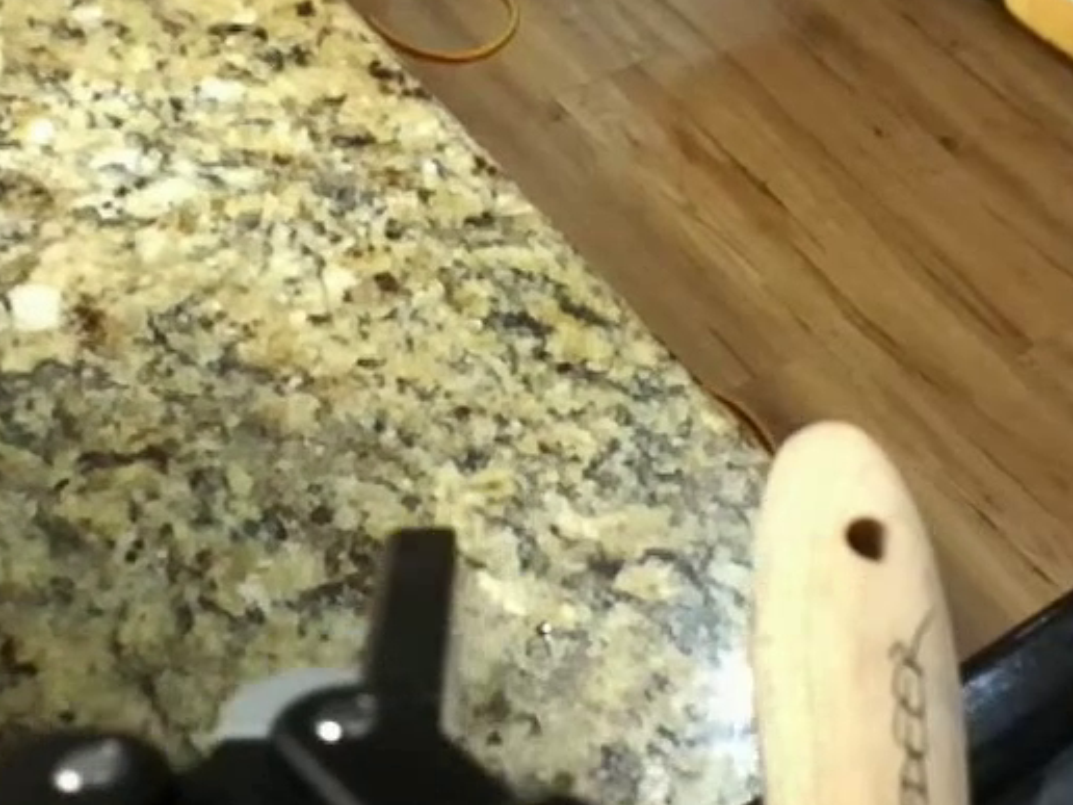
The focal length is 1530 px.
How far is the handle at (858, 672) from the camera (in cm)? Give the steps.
Real size: about 2.1 cm
Endpoints: (755, 680), (954, 666)
Size in pixels = sqrt((954 - 755)^2 + (680 - 666)^2) = 199 px
Depth = focal length * real size / size in pixels = 1530 * 2.1 / 199 = 16.1 cm
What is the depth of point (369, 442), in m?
0.36
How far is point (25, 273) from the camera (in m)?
0.38
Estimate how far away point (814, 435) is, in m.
0.17
